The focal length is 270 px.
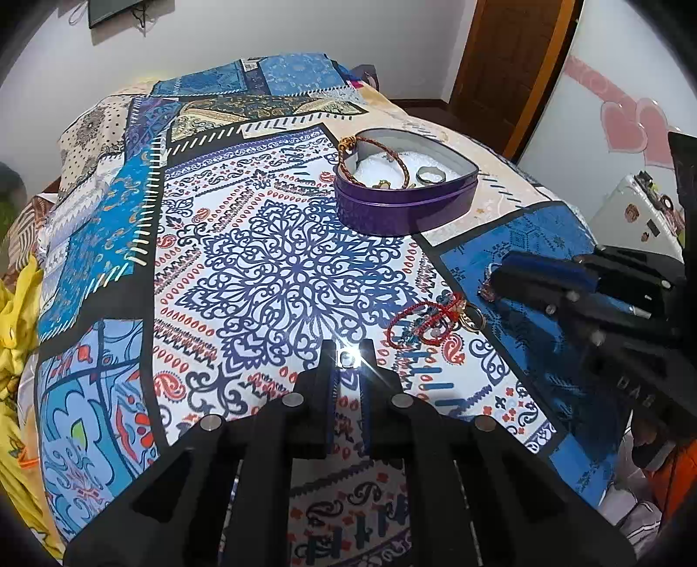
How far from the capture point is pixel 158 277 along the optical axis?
0.131 metres

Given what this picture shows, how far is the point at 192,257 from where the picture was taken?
6.03 inches

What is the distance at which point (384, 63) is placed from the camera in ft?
4.313

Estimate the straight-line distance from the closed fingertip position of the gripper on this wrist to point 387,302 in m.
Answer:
0.034

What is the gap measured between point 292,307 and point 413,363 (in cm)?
6.8

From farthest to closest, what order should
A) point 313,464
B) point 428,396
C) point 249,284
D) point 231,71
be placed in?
point 231,71, point 249,284, point 428,396, point 313,464

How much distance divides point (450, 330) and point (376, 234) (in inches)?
2.96

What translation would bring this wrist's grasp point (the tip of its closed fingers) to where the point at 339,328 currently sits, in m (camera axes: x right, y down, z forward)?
(-0.005, -0.011, 0.004)

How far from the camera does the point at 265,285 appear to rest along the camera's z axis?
146 mm

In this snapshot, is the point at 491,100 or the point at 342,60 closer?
the point at 342,60

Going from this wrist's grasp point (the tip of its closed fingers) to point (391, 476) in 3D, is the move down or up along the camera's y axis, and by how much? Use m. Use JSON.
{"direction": "down", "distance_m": 0.046}

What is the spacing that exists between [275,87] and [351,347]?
0.654 m

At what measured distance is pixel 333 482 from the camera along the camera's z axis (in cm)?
8.2

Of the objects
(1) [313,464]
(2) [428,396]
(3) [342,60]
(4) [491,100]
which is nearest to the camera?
(1) [313,464]

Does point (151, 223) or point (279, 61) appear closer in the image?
point (151, 223)

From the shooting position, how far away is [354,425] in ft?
0.340

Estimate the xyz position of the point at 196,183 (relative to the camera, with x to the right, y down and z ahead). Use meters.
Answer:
(-0.134, -0.085, 0.198)

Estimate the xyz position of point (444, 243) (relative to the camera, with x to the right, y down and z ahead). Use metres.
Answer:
(0.061, -0.024, 0.164)

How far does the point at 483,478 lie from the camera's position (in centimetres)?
4.7

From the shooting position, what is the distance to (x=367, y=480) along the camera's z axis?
0.086 meters

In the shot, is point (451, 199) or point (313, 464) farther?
point (451, 199)

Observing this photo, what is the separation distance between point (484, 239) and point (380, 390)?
0.131 meters

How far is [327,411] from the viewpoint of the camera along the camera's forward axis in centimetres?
7.6

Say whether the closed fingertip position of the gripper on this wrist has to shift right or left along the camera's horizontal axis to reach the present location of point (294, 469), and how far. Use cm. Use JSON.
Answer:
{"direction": "left", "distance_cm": 2.1}

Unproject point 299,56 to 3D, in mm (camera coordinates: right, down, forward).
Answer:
(-135, -613, 534)

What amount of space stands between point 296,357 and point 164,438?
0.241 feet

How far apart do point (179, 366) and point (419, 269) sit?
13.8 centimetres
